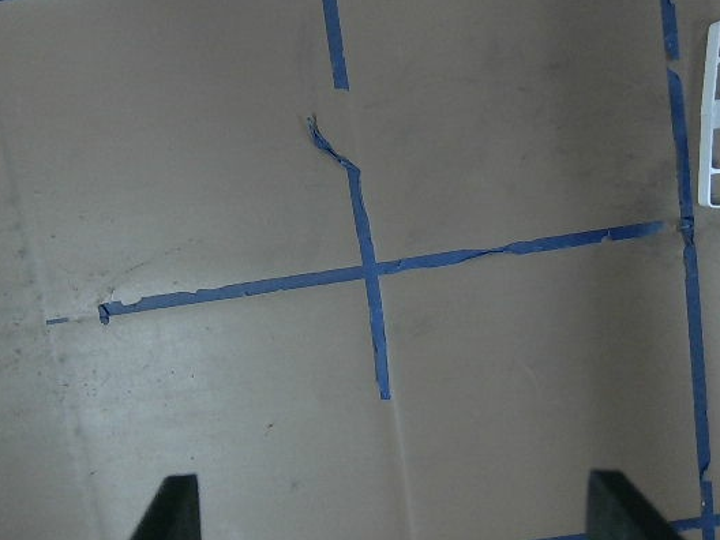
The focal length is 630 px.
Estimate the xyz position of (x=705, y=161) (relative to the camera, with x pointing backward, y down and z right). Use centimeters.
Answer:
(-45.9, -7.9, 25.1)

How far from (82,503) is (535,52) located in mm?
489

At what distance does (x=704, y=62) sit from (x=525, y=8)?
0.442 feet

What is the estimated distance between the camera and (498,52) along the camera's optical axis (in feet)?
1.477

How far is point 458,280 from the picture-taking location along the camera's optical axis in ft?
1.561

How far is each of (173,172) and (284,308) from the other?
0.427ft

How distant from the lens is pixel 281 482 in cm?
49.9

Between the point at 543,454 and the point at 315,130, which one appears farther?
the point at 543,454

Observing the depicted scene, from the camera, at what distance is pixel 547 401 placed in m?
0.491

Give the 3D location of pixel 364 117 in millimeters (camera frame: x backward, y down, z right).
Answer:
(-456, -111, 3)

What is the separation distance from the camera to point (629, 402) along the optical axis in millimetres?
492

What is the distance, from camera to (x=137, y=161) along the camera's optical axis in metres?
0.459

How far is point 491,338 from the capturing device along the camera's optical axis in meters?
0.483

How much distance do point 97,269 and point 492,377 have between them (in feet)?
1.020

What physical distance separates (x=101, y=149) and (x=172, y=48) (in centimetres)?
9.0

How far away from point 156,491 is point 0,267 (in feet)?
0.690

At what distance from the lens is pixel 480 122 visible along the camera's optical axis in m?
0.458

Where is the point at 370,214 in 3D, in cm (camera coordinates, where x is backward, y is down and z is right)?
(-46.7, -4.1, 0.8)

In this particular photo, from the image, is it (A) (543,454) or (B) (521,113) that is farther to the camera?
(A) (543,454)

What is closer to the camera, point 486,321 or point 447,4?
point 447,4

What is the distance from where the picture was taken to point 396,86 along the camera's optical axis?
0.453m
